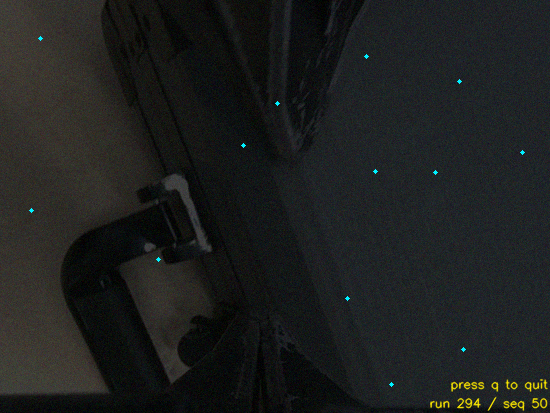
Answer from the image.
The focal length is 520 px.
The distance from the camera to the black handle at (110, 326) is 0.216 m.
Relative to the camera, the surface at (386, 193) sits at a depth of 0.182 m.
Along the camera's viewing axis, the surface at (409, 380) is 0.184 m out.
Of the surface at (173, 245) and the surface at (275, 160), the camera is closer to the surface at (275, 160).
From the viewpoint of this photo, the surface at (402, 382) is 0.182 m away.
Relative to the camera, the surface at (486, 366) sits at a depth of 0.200 m.
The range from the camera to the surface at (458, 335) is 0.194 m.
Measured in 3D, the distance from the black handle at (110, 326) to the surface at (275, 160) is 0.109 m.
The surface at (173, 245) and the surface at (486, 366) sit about 0.134 m from each other.
